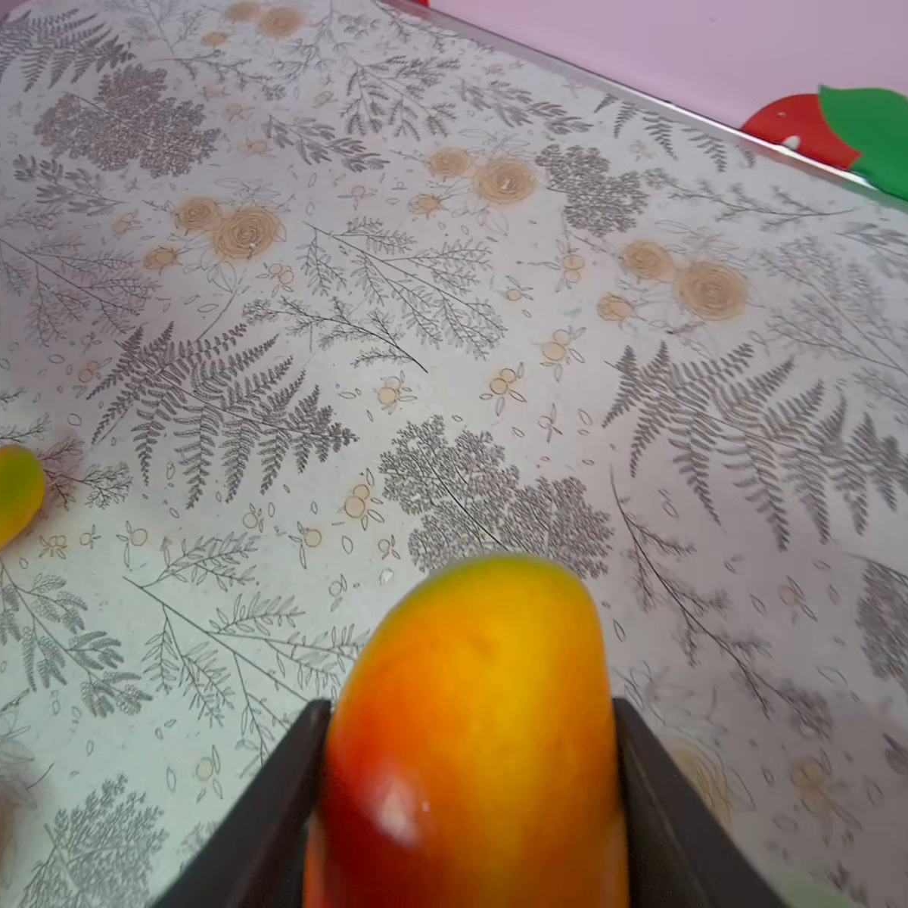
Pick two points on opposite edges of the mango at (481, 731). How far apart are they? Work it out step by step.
Real size: about 4.6 cm
Endpoints: (328, 731), (615, 731)
Size in pixels = 615 - 328 = 287 px
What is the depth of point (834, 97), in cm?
32.1
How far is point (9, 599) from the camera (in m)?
0.246
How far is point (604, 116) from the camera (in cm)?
35.8
